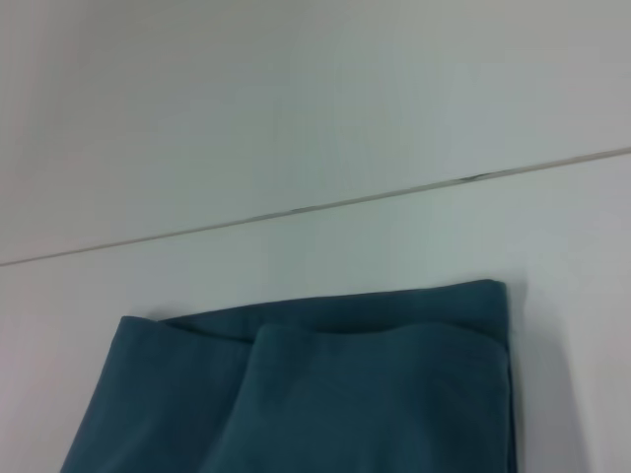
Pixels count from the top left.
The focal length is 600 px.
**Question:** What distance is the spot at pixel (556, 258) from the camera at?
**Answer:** Roughly 28.3 cm

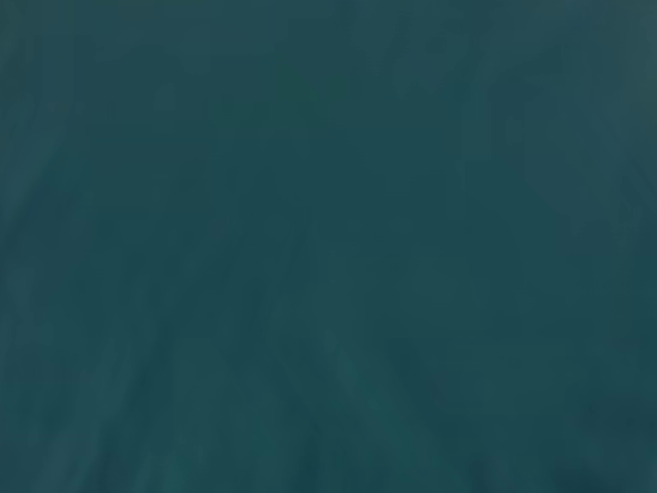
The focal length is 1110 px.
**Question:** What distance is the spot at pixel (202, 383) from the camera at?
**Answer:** Roughly 33.9 cm

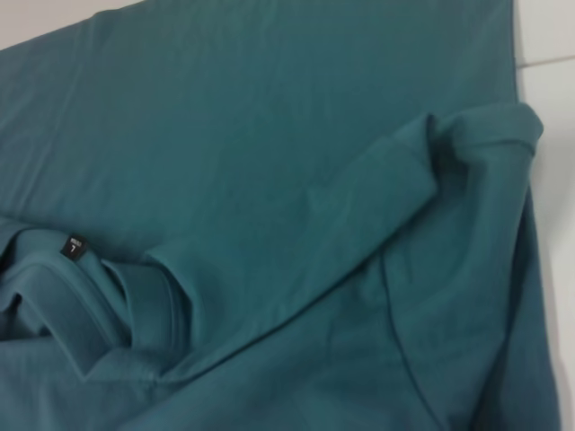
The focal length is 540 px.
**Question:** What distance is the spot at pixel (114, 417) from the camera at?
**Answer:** Roughly 27.8 cm

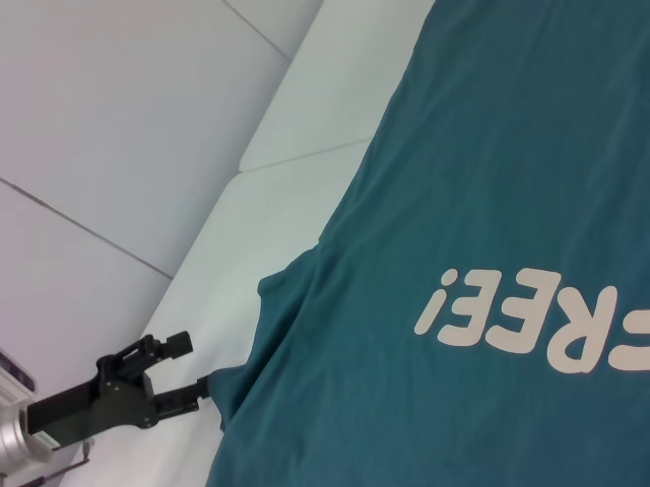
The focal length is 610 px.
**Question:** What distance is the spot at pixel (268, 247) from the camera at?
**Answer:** Roughly 66.4 cm

